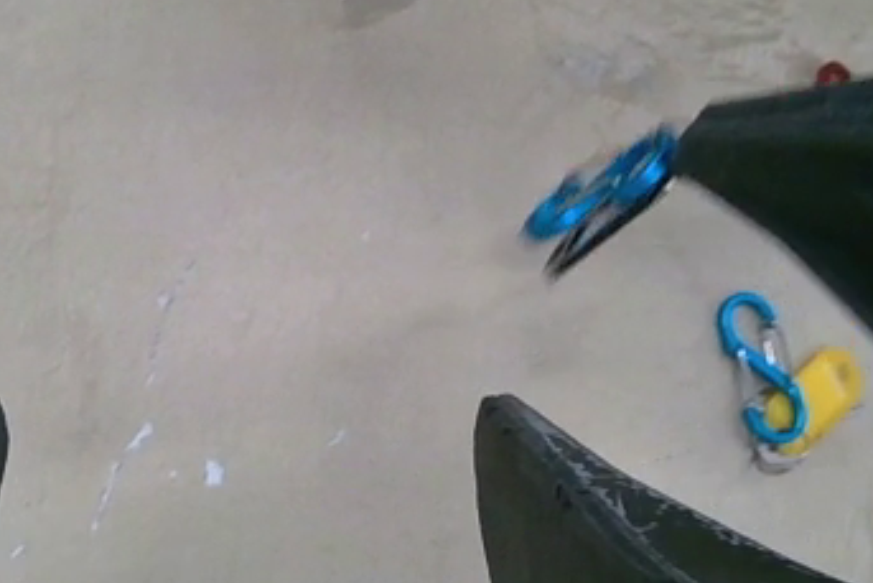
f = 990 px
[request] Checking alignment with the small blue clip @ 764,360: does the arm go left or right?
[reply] Right.
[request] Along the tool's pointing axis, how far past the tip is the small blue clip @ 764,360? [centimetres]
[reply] 11.3 cm.
